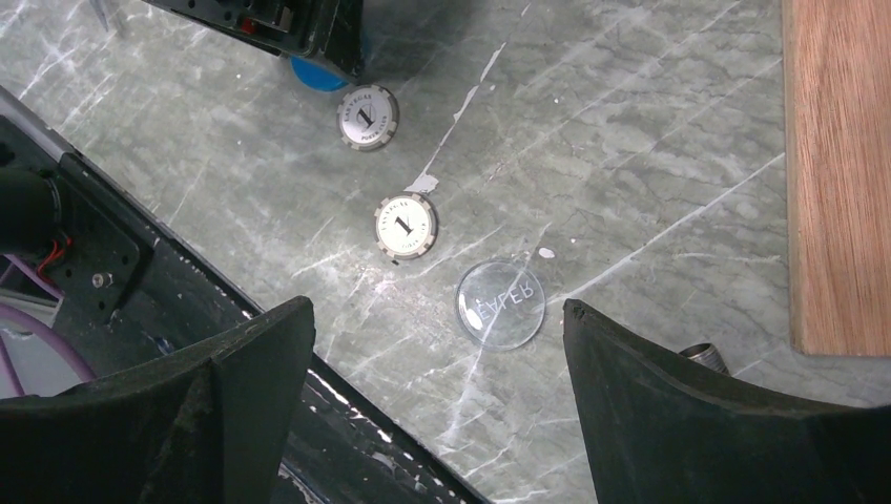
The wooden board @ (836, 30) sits 214 mm from the gripper's fingertips.
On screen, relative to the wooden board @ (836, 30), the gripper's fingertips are lower.
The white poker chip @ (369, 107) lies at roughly 273 mm from the camera.
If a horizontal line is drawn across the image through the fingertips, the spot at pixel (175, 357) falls below it.
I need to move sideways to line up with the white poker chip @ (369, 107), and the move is 46 mm to the left.
